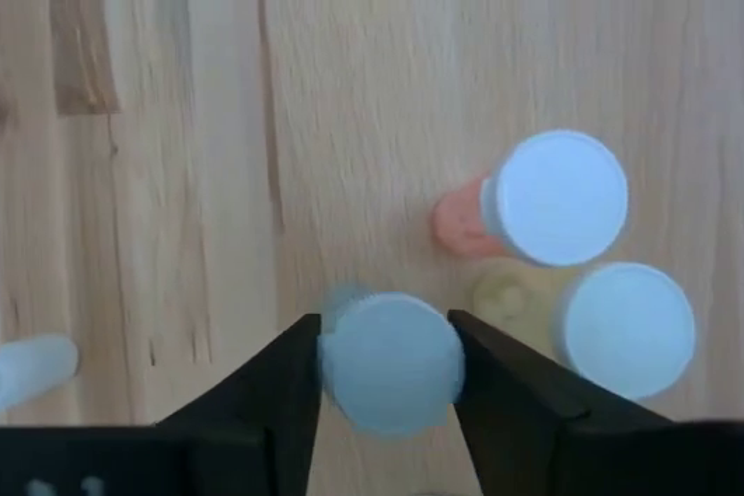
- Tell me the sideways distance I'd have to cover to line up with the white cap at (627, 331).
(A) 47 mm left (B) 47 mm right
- (B)
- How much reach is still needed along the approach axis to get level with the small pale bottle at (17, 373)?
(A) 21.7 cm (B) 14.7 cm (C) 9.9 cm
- (C)
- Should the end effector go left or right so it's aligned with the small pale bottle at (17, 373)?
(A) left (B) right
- (A)
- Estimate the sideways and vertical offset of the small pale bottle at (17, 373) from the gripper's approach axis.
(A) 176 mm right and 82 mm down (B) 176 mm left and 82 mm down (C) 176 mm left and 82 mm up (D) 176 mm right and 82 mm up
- (B)
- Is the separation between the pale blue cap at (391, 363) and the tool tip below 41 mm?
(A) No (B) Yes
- (B)
